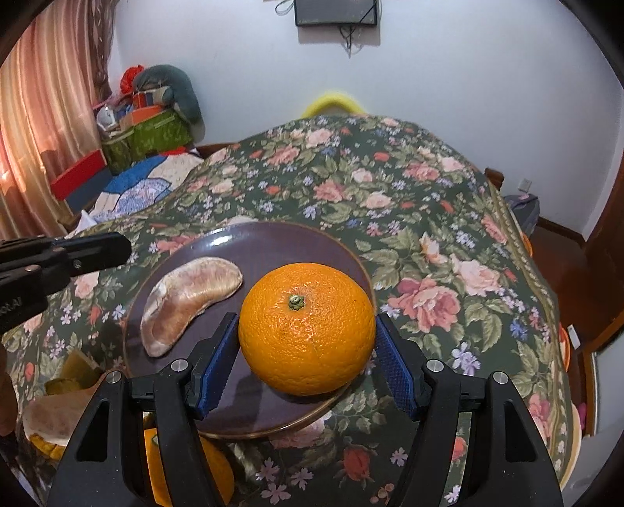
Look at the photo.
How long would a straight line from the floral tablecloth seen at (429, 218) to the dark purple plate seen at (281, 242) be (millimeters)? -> The dark purple plate seen at (281, 242) lies at a distance from the floral tablecloth seen at (429, 218) of about 166 mm.
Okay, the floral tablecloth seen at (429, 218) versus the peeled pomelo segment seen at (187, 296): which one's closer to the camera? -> Looking at the floral tablecloth seen at (429, 218) and the peeled pomelo segment seen at (187, 296), the camera sits closer to the peeled pomelo segment.
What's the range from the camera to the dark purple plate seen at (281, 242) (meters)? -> The z-distance from the camera to the dark purple plate seen at (281, 242) is 0.218 m.
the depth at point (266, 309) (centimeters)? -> The range from the camera to point (266, 309) is 9.9 cm.
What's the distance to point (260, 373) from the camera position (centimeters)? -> Point (260, 373) lies at roughly 9.4 cm from the camera.
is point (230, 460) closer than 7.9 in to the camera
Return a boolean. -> true
